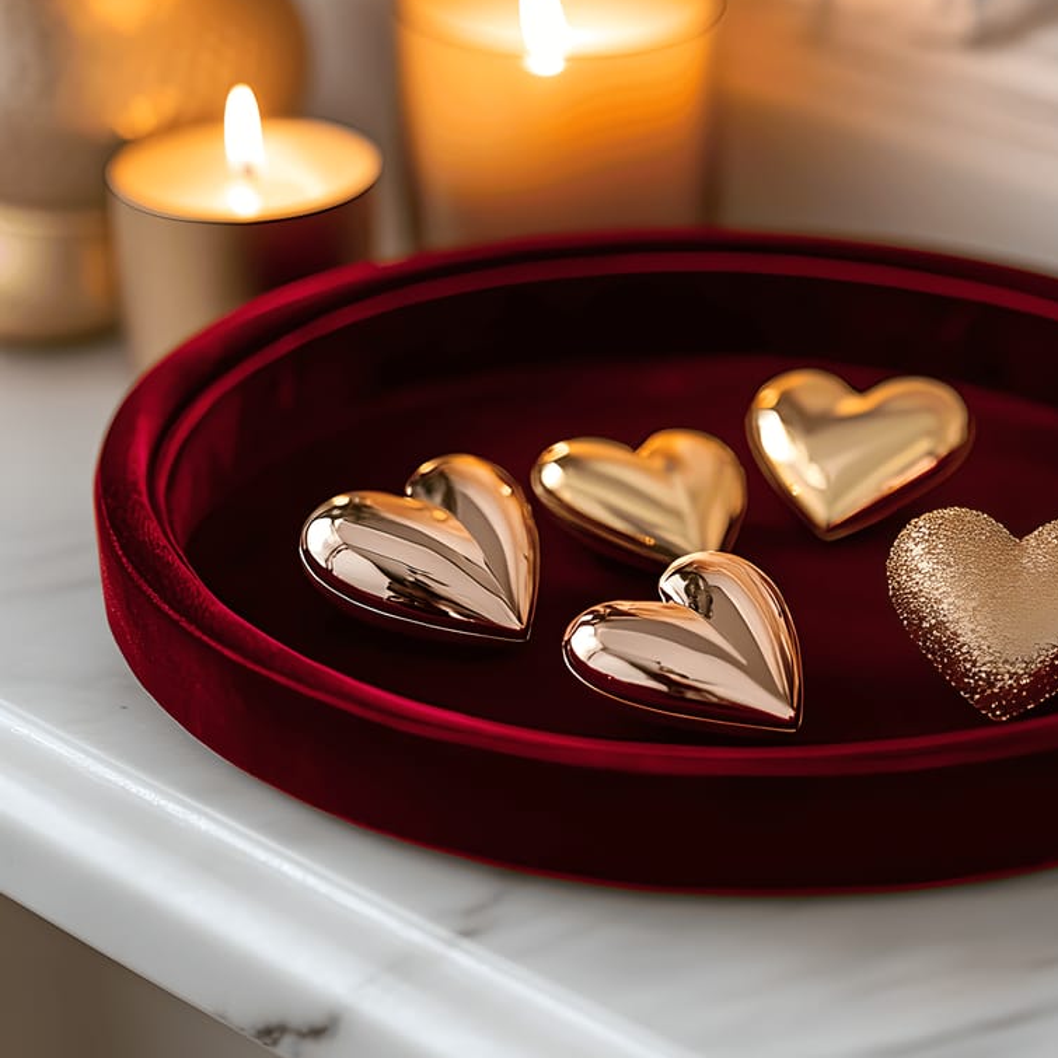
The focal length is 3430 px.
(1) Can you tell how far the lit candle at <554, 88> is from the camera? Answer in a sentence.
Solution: The depth of the lit candle at <554, 88> is 789 millimeters.
